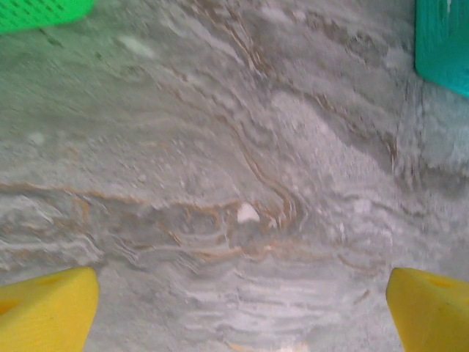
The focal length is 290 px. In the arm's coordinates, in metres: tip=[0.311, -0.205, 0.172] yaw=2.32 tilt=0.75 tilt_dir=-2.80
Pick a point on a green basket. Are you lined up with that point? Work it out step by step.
Green basket: pixel (20, 15)
Spot straight below the gripper: (176, 260)
Gap right in the picture ~ -0.121 m
Gap up in the picture ~ 0.168 m
Picture right, in the arm's axes = (cos(yaw), sin(yaw)) = (cos(2.32), sin(2.32)) = (-0.681, 0.732)
Picture up, in the arm's axes = (-sin(yaw), cos(yaw)) = (-0.732, -0.681)
Move = gap right * picture right + gap up * picture up = -0.121 * (-0.681, 0.732) + 0.168 * (-0.732, -0.681) = (-0.041, -0.203) m
Goal = tip + move = (0.311, -0.205) + (-0.041, -0.203) = (0.270, -0.408) m
Length of the move = sqrt((-0.041)**2 + (-0.203)**2) = 0.207 m
Lined up (within 0.02 m)? 0.207 >= 0.02, so no
